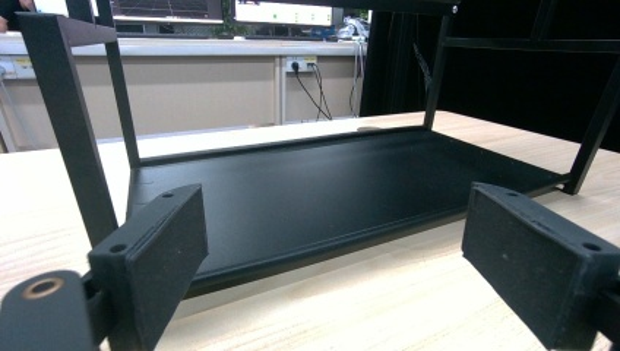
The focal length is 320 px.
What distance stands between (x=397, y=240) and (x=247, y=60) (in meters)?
1.43

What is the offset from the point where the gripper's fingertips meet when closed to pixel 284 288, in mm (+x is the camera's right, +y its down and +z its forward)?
(-23, 53, 57)

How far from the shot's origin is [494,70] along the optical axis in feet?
3.56

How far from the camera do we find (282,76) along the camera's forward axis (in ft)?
5.19

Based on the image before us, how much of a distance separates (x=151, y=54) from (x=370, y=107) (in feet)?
3.27

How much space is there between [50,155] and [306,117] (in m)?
1.48

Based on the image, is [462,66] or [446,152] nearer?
[446,152]

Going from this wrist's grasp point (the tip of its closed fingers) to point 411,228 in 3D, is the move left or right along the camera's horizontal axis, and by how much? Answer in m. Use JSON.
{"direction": "right", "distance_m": 0.058}

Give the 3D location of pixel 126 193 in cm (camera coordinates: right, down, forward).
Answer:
(-15.7, 1.5, 27.1)

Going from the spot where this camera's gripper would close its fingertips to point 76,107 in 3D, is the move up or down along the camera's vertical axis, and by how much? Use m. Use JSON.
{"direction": "up", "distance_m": 0.039}

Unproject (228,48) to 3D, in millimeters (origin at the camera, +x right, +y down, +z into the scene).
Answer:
(-352, -558, 1385)

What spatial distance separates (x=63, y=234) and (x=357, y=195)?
21.3cm

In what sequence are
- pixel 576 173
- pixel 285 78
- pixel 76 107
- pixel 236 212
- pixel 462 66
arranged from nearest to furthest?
pixel 76 107, pixel 236 212, pixel 576 173, pixel 462 66, pixel 285 78

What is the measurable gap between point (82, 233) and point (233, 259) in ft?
0.39

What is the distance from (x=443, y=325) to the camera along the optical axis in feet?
0.50

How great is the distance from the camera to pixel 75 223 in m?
0.23

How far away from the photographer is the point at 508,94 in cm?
104.7

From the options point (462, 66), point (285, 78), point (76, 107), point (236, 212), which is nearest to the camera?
point (76, 107)

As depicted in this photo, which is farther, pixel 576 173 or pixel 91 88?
pixel 91 88

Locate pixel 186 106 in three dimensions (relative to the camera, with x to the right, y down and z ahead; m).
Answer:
(-0.551, -0.316, 1.421)

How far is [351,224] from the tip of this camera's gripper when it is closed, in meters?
0.11

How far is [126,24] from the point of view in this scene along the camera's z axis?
1589 millimetres

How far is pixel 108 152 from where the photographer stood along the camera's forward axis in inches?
14.37

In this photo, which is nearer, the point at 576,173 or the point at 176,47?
the point at 576,173

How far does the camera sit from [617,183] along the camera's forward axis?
326mm

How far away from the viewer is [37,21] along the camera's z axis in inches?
5.07

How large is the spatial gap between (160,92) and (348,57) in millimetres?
994
